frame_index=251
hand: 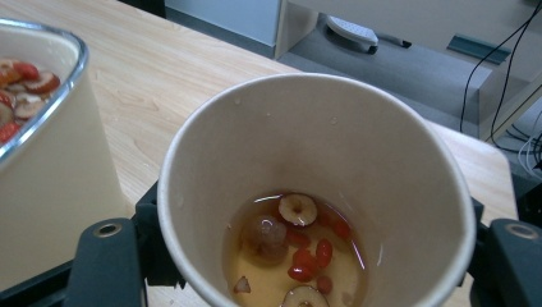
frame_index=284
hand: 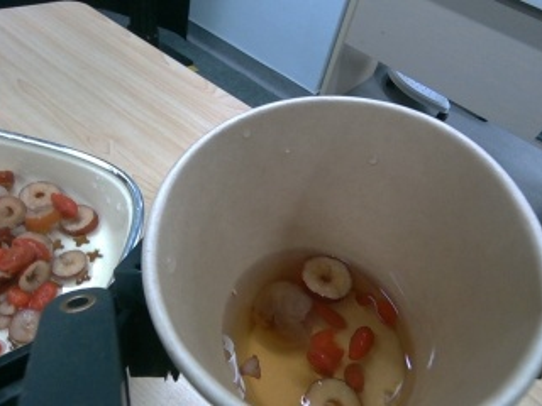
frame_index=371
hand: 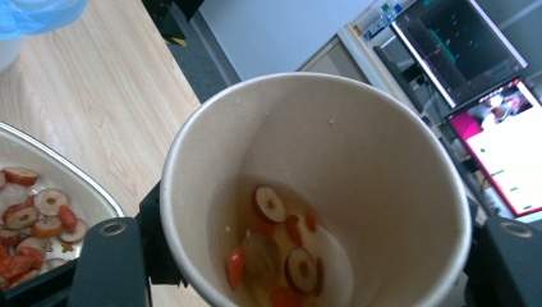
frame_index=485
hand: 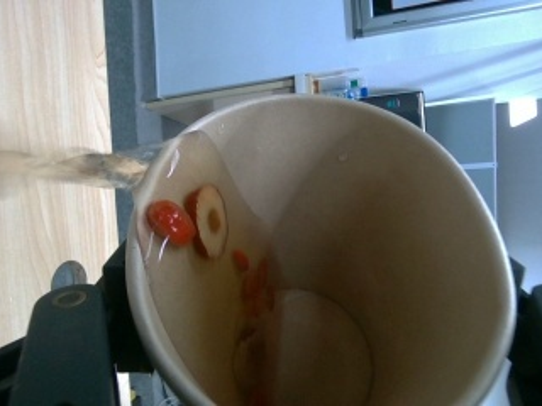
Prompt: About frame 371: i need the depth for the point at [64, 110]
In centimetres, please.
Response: Roughly 32.6 centimeters from the viewpoint.

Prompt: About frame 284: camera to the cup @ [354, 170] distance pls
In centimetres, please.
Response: Looks like 11.2 centimeters.

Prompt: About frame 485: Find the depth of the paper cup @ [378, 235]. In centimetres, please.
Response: It's 11.5 centimeters away.

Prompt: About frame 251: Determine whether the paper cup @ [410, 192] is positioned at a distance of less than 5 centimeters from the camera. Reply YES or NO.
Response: NO

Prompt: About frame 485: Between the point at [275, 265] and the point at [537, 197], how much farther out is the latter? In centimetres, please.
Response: 192.5 centimeters, approximately.

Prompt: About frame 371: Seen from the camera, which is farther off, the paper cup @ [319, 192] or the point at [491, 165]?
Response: That would be the point at [491, 165].

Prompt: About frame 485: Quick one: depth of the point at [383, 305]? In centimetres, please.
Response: 12.0 centimeters.

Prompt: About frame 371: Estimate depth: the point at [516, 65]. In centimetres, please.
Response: 135.0 centimeters or so.

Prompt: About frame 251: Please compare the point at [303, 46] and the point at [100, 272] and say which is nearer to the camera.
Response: The point at [100, 272] is nearer.

